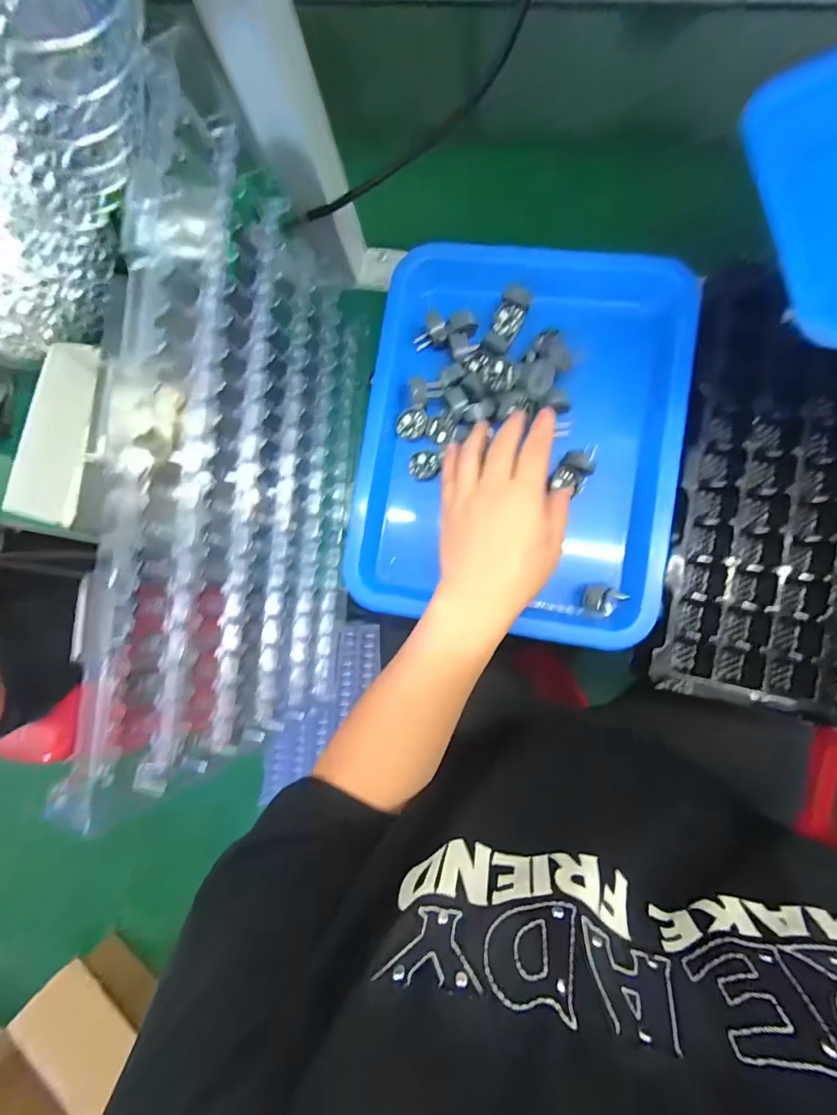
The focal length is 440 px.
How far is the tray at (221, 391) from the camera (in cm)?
31.1
